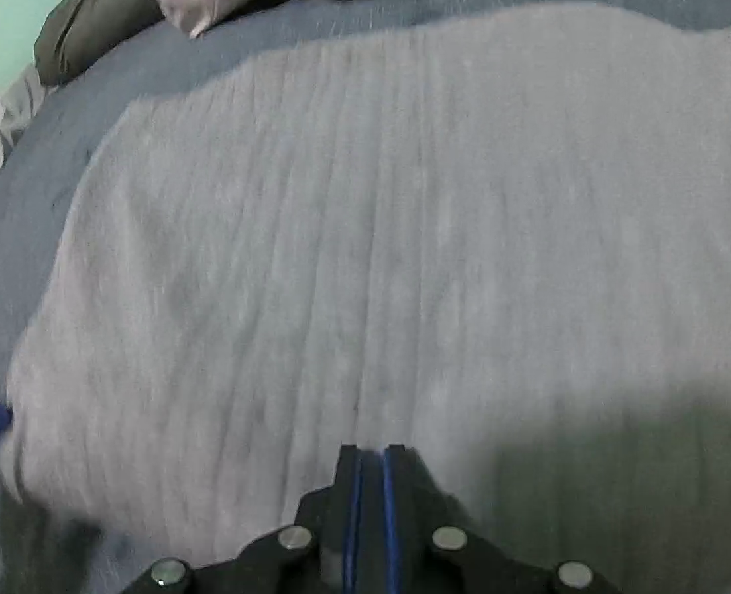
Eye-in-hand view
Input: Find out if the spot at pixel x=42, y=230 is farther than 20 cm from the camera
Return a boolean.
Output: true
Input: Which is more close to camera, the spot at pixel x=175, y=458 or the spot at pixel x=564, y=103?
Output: the spot at pixel x=175, y=458
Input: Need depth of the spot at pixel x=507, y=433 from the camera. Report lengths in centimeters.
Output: 10.3 cm
